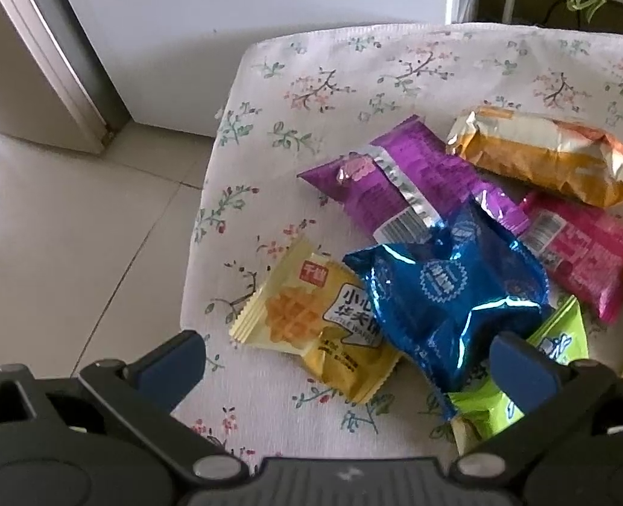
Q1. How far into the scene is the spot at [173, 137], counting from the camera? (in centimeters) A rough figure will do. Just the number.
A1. 72

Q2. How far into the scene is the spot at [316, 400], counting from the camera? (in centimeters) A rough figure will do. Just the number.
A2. 22

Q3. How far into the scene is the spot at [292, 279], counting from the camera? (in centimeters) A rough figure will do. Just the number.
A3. 24

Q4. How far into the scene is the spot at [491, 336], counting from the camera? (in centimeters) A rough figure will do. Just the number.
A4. 17

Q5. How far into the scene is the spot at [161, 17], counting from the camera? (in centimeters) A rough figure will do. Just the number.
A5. 47

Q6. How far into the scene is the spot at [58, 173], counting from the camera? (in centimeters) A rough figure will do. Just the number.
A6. 73

